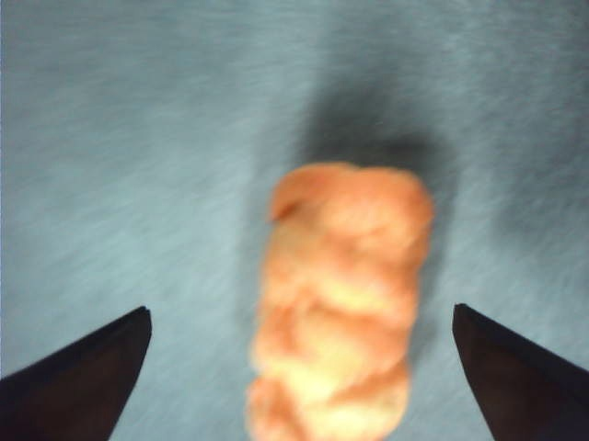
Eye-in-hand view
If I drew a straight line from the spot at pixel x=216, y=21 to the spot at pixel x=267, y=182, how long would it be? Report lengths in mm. 69 millimeters
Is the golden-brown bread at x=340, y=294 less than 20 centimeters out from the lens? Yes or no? yes
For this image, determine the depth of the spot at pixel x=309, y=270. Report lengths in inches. 5.0 inches
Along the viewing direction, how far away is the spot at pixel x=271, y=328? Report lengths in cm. 13.5 centimeters
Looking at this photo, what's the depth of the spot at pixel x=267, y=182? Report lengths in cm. 17.6 centimeters
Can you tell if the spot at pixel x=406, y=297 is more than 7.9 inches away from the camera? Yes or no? no
